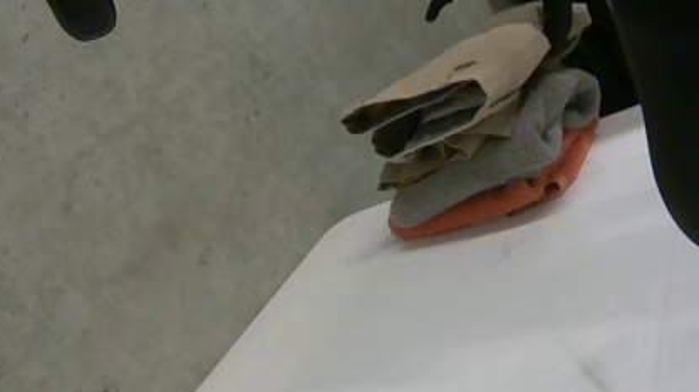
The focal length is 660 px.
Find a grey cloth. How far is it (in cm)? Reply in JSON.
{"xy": [562, 98], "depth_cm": 61.4}
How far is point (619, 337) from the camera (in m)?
0.426
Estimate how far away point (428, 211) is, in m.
0.696
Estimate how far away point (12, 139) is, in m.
0.710
